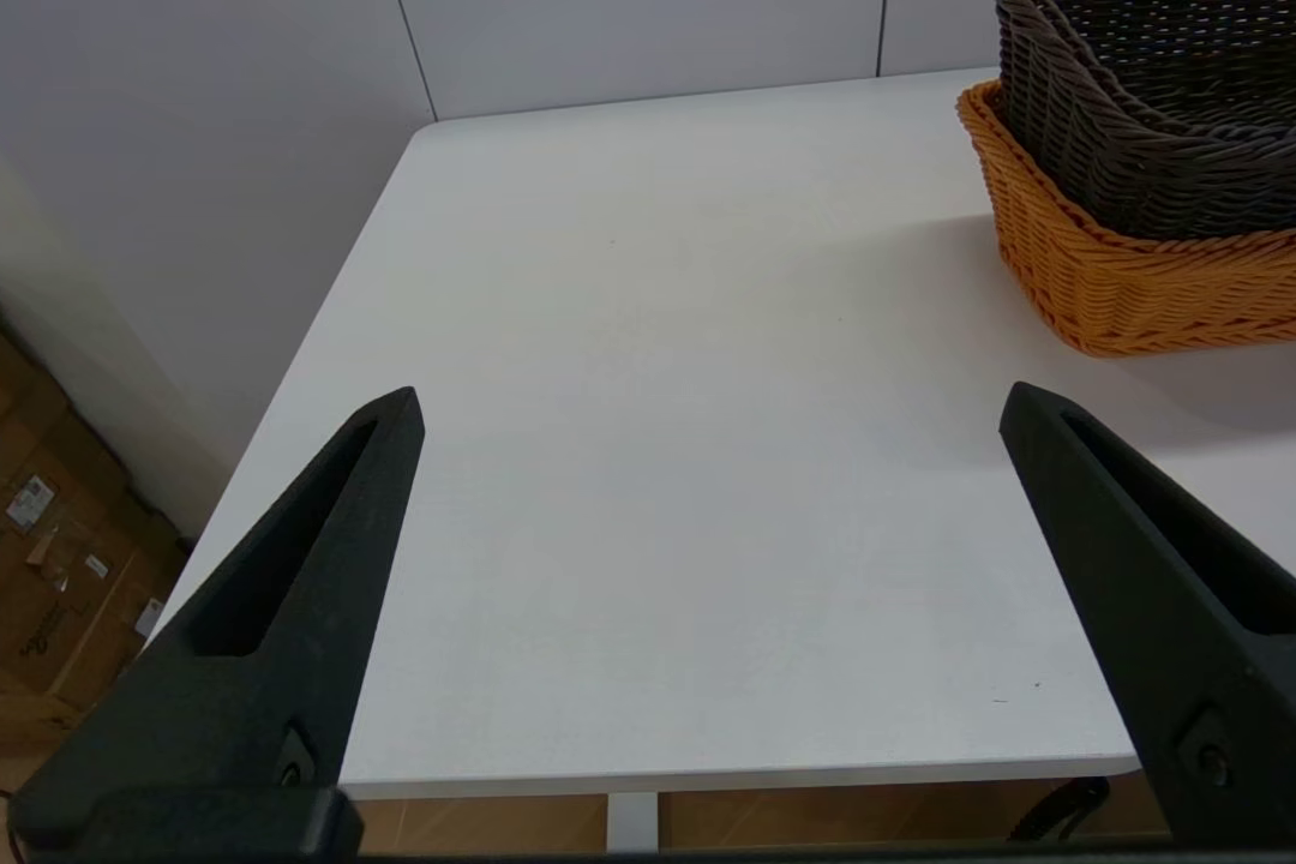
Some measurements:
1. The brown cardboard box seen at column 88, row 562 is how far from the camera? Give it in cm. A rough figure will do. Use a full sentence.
The brown cardboard box seen at column 88, row 562 is at a depth of 101 centimeters.
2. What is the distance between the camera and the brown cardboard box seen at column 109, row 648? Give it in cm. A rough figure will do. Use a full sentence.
The z-distance from the camera to the brown cardboard box seen at column 109, row 648 is 105 centimeters.
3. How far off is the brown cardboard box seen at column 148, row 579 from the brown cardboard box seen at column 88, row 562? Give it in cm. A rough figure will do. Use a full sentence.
The 3D distance between the brown cardboard box seen at column 88, row 562 and the brown cardboard box seen at column 148, row 579 comes to 11 centimeters.
